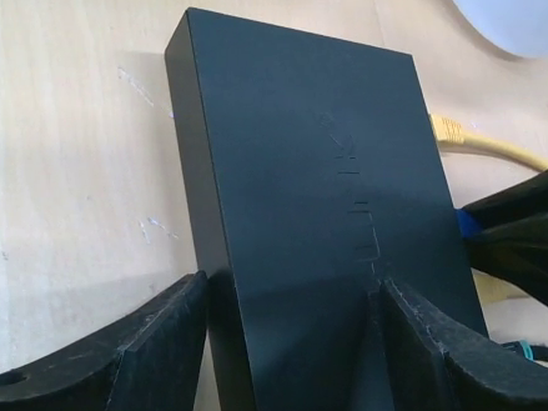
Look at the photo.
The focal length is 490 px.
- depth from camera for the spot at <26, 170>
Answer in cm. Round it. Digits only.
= 14
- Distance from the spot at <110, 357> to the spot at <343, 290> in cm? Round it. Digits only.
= 8
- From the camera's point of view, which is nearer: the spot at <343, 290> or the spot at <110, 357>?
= spot at <110, 357>
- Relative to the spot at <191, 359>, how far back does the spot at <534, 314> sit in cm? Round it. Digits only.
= 10
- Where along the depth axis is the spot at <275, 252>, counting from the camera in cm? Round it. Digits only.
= 14
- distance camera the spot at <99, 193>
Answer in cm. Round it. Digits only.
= 15
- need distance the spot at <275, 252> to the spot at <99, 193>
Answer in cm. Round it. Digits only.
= 5
